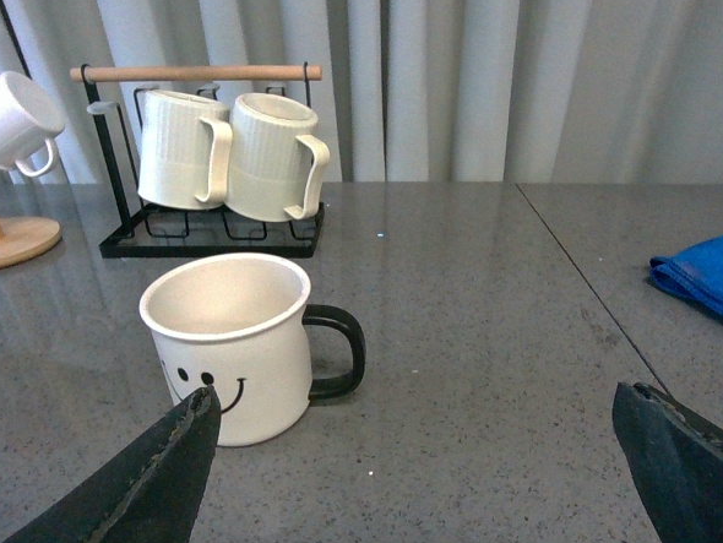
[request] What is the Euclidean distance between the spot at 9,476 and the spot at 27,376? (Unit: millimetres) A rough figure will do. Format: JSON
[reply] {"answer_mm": 95}
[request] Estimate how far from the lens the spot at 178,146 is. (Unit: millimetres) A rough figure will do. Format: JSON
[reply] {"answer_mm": 438}
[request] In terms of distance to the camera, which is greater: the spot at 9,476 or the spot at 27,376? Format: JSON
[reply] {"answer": "spot at 27,376"}
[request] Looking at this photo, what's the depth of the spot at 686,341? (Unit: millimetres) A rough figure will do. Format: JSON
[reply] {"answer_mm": 376}
